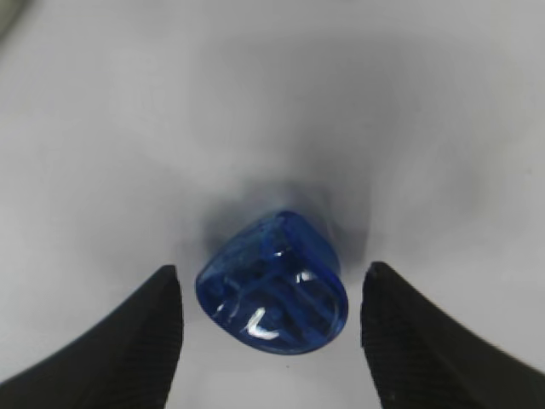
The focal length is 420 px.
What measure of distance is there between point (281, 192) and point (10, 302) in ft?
0.322

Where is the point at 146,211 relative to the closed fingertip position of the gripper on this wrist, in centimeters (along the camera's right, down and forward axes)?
(-3.6, -1.9, 0.0)

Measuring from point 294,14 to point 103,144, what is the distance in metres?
0.059

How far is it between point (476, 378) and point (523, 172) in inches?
2.74

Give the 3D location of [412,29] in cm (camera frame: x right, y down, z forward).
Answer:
(3.2, -3.7, 9.7)

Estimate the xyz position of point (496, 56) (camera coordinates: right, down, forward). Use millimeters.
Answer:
(53, -31, 100)

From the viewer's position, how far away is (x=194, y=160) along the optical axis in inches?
4.46

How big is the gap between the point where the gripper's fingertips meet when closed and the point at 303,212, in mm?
21

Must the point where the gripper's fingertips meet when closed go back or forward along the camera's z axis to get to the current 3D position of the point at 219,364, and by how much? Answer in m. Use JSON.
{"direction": "forward", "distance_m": 0.032}

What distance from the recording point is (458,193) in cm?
11.8

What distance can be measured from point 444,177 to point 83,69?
9.7cm

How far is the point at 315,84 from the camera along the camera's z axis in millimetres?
103

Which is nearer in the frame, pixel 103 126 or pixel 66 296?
pixel 103 126

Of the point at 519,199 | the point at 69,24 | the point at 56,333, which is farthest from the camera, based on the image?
the point at 56,333

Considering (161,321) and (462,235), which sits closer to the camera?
(161,321)

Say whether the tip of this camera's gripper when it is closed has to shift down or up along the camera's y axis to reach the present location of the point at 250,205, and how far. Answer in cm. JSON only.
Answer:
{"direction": "up", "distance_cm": 2.0}

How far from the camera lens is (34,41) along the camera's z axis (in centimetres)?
9.9

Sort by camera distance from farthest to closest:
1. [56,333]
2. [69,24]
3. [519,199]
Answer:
[56,333]
[519,199]
[69,24]

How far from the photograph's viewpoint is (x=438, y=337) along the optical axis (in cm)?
8.0

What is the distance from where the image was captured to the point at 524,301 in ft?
0.450

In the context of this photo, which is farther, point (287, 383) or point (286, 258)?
point (287, 383)

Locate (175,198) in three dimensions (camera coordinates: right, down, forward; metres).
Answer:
(-0.028, 0.003, 0.119)

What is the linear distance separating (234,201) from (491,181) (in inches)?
2.82

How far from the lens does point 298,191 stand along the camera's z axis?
0.118 m

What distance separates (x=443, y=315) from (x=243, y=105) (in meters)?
0.067

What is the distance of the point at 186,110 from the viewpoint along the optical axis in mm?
107

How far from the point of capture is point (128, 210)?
121 millimetres
